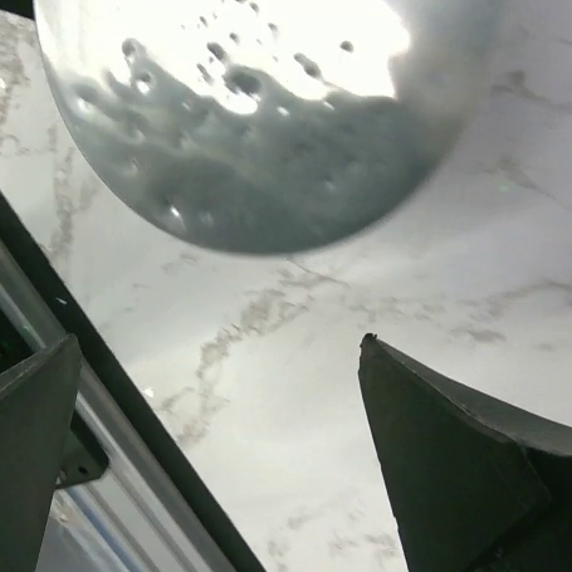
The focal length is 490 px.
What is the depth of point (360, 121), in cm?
8.2
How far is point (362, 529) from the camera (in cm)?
26.7
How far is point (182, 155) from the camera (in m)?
0.096
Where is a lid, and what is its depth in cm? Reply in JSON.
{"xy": [264, 107], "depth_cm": 8.7}
